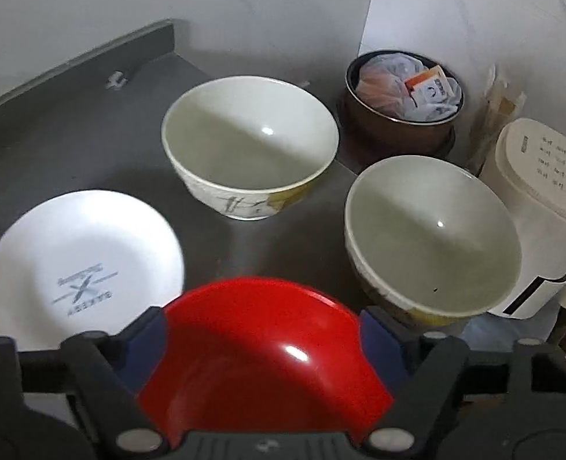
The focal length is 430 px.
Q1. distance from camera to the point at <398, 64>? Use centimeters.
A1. Depth: 76.4 cm.

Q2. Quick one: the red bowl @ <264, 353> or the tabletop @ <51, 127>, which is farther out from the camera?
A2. Probably the tabletop.

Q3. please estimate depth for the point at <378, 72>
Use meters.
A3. Its depth is about 0.763 m.

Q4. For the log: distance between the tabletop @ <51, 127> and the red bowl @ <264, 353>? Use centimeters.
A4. Around 36.1 cm, point to point.

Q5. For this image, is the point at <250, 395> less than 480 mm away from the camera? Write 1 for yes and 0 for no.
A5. 1

